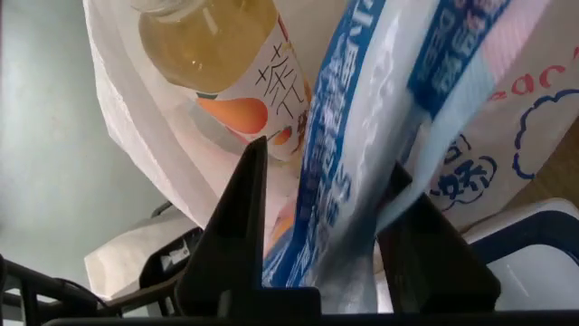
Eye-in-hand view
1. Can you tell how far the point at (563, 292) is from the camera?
0.119m
